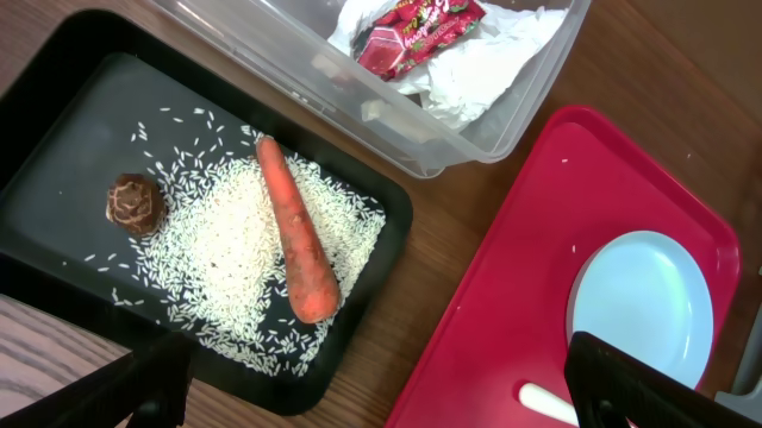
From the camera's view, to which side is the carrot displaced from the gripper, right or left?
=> Left.
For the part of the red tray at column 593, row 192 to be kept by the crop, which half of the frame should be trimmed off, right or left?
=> Left.
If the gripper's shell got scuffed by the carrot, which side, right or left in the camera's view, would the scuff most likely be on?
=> Left.
